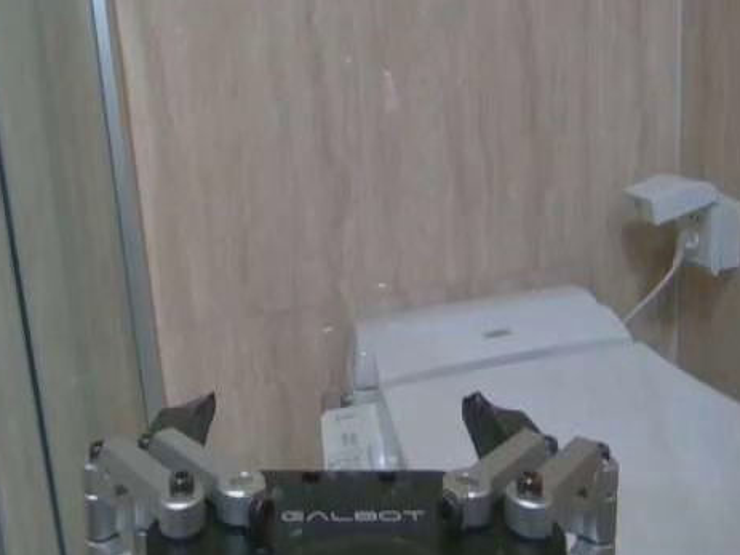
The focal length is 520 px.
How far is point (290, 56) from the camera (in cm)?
95.5
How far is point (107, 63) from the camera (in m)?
0.913
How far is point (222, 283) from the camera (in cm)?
100.1
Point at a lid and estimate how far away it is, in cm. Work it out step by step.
Pixel: (408, 346)
Edges: (352, 356), (610, 311)
Size in the image = √((610 − 352)² + (356 − 311)²) = 262 px
Physical size ≈ 41.1 cm
Depth = focal length × physical size / size in the image = 520 × 41.1 / 262 = 81.6 cm
